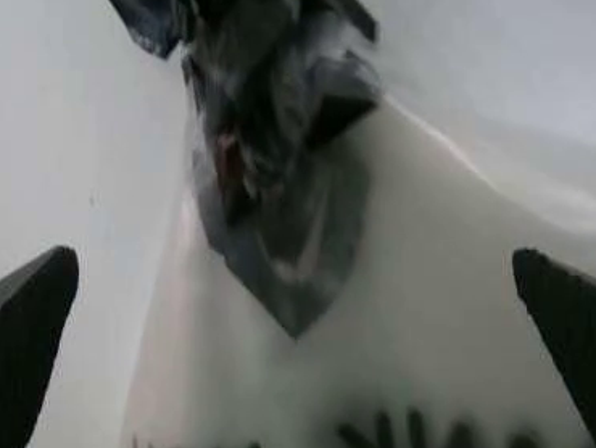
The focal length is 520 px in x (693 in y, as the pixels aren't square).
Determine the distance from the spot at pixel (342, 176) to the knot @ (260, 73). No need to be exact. About 39 mm
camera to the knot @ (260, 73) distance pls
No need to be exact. About 162 mm
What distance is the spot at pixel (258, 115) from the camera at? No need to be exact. About 168 mm
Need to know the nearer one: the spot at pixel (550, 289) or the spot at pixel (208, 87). The spot at pixel (550, 289)
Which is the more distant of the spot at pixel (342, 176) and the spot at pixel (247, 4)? The spot at pixel (342, 176)
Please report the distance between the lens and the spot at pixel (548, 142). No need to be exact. About 161 mm
